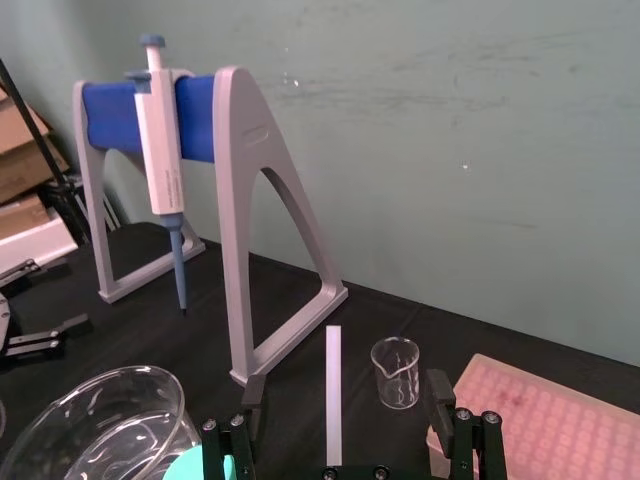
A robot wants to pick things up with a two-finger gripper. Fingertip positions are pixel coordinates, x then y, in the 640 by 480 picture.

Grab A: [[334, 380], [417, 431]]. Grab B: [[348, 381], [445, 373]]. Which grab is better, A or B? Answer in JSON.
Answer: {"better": "B", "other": "slips"}

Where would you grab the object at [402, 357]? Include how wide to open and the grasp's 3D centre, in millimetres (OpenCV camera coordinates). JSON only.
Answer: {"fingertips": [[361, 379], [432, 376]], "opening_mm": 60, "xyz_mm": [63, 114, 338]}

